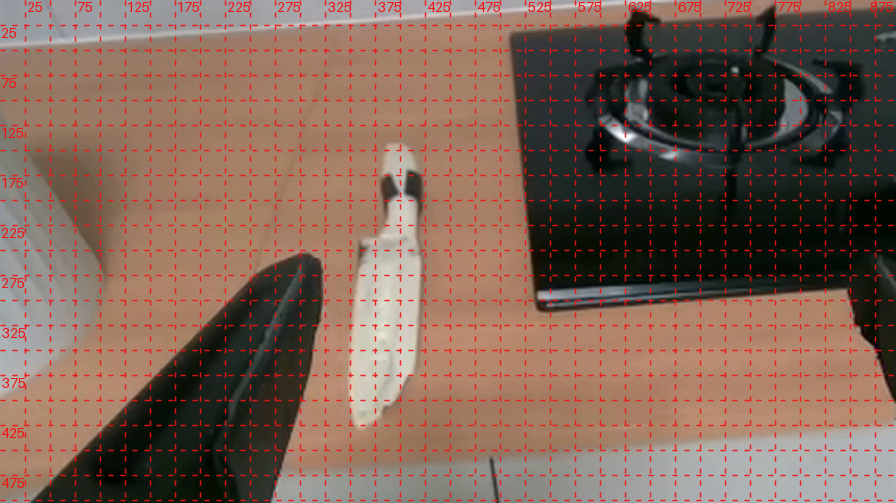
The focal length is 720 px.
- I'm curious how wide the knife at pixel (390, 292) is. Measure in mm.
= 36
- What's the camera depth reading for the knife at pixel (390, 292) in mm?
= 409
